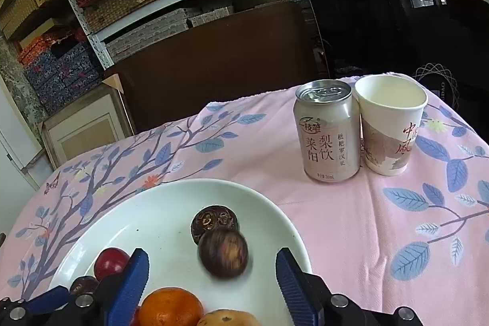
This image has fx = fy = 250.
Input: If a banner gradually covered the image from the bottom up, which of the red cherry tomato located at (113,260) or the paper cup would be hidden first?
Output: the red cherry tomato
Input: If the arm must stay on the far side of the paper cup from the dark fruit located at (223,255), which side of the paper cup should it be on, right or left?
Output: right
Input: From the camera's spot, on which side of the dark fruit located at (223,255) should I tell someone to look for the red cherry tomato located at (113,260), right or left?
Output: left
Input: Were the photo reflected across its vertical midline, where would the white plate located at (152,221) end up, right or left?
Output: right
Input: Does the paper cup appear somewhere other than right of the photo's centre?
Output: no
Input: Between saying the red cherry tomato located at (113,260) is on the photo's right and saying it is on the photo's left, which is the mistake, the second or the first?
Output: the first
